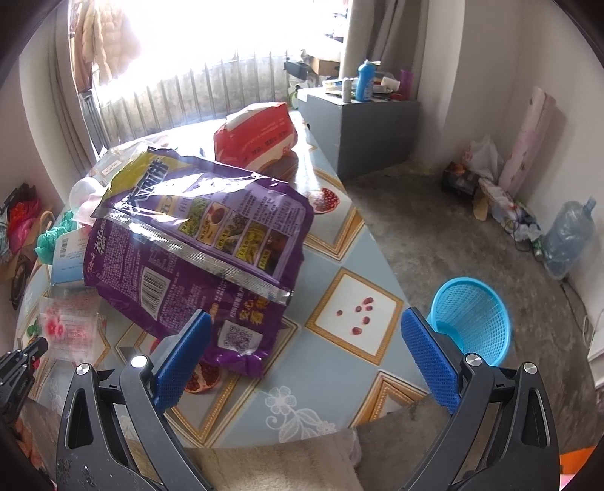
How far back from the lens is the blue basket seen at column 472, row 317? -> 0.521 metres
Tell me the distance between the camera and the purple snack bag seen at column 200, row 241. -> 0.156 metres
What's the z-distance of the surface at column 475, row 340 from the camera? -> 0.499 metres
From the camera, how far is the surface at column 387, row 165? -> 1.167 metres
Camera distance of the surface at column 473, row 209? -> 0.988 metres
